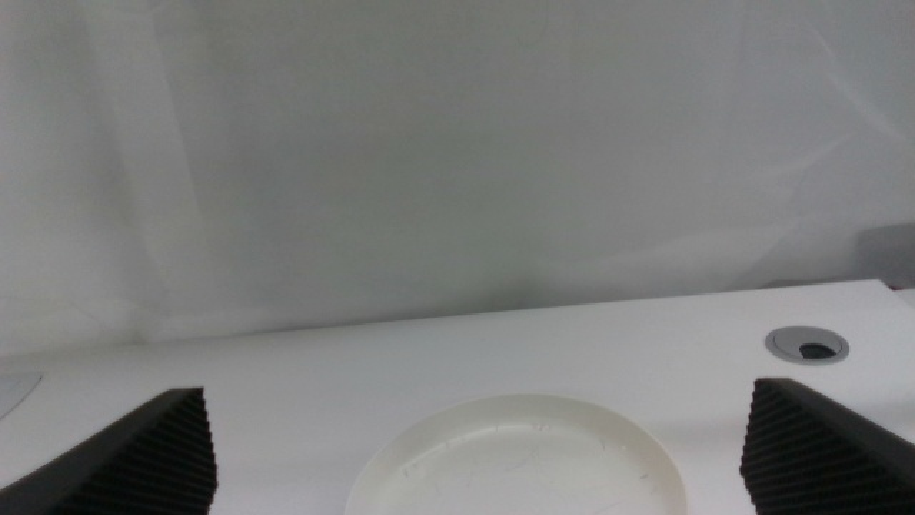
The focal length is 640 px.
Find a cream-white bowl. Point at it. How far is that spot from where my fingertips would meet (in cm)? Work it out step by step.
Where the fingertips would meet: pixel (488, 435), depth ≈ 11.9 cm
Cream-white bowl: pixel (522, 458), depth ≈ 40.0 cm
Ahead = object depth − fingertip depth = 40.0 − 11.9 = 28.1 cm
Right of the fingertips ≈ 3.9 cm
Down from the fingertips ≈ 9.0 cm
Straight-line distance = √(ahead² + right² + down²) = √(28.1² + 3.9² + 9.0²) = 29.8 cm
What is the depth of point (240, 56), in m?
0.536
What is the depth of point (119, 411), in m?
0.531
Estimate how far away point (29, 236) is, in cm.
60.8
